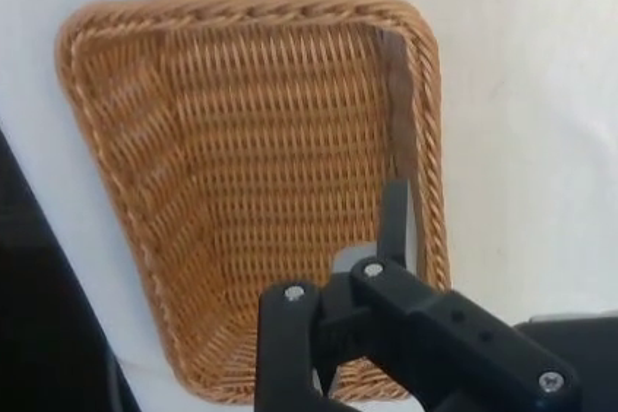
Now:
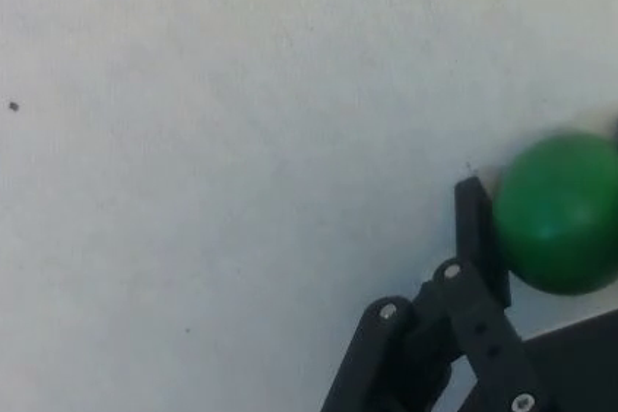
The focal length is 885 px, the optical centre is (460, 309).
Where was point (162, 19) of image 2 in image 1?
out of view
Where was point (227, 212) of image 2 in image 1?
out of view
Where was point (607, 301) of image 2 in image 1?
out of view
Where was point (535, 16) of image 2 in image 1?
out of view
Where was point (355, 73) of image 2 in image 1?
out of view
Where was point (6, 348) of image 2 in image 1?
out of view
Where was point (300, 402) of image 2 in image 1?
out of view
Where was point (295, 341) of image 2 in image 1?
out of view
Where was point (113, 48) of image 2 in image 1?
out of view
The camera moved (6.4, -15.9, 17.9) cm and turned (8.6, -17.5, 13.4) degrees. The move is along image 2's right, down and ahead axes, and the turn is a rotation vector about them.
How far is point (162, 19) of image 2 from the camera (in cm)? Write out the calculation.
Same point in image 1: out of view, so can't triangulate
Depth ≈ 23.8 cm
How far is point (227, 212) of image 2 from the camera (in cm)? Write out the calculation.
Same point in image 1: out of view, so can't triangulate
Depth ≈ 27.1 cm
